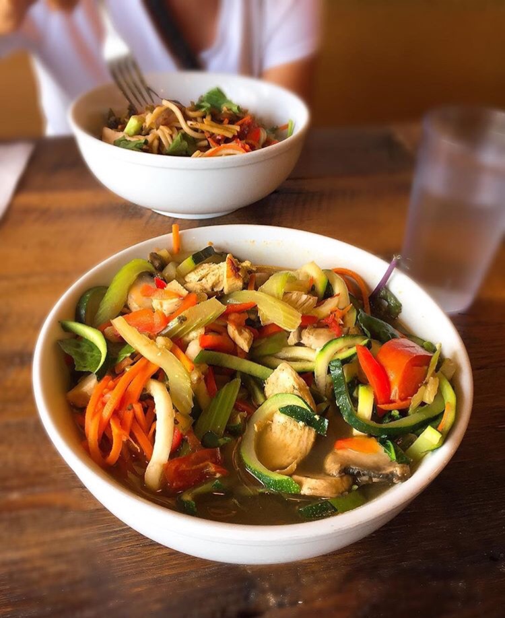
Q1. Depth estimate for the shredded carrot at (120, 392), please.
(1) 0.365 metres
(2) 0.255 metres
A1. (1)

Q2. If I'm looking through this camera, how far away is the sliced mushroom at (365, 466)?
(1) 0.356 metres
(2) 1.559 metres
(3) 0.170 metres
(4) 0.745 metres
A2. (1)

Q3. distance camera the point at (411, 419)
(1) 0.686 metres
(2) 0.191 metres
(3) 0.362 metres
A3. (3)

Q4. What's the distance to the vegetable stir fry at (253, 387) from the camera position?
(1) 1.570 metres
(2) 0.388 metres
(3) 3.159 metres
(4) 0.781 metres
A4. (2)

Q5. Guess how far the point at (212, 252) is from the lens.
(1) 0.414 metres
(2) 0.714 metres
A5. (1)

Q6. What's the camera's distance to the point at (242, 140)?
(1) 0.364 metres
(2) 0.201 metres
A6. (1)

